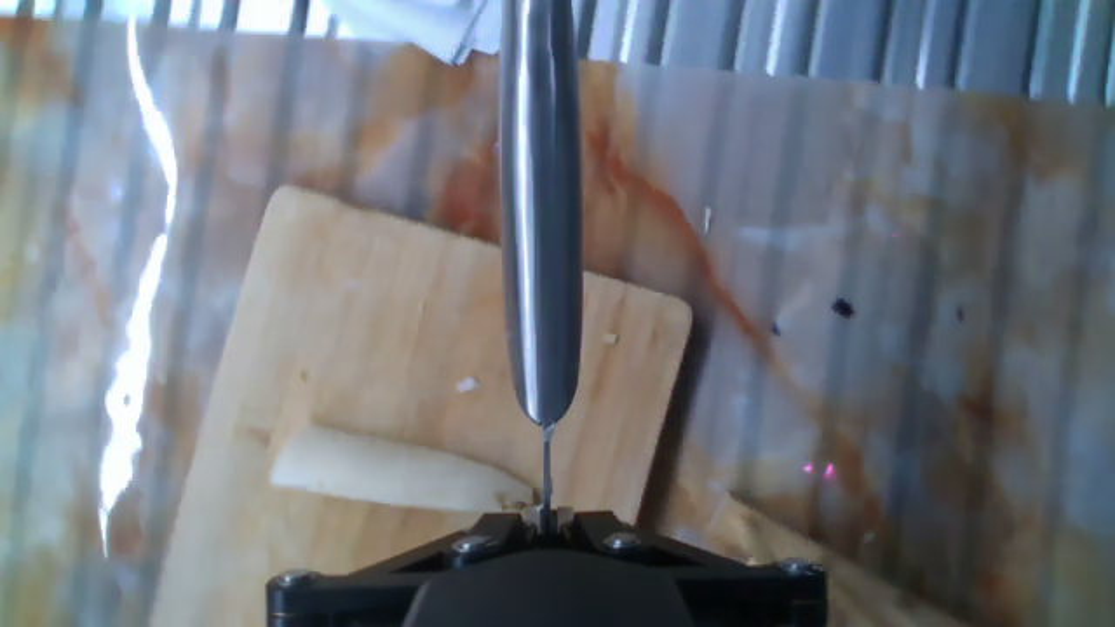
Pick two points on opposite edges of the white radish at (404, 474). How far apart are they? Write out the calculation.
True size ≈ 3.3 cm
Endpoints: (399, 506), (409, 444)
Apparent size = √((409 - 399)² + (506 - 444)²) = 63 px
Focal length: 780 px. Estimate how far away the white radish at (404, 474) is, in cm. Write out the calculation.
Distance from the camera = focal length · true size / apparent size = 780 · 3.3 / 63 = 40.9 cm
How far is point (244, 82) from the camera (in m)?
0.443
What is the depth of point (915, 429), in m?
0.421
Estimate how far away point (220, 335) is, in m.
0.439
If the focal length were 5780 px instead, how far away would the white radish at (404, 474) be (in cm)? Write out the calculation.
Distance from the camera = focal length · true size / apparent size = 5780 · 3.3 / 63 = 302.8 cm
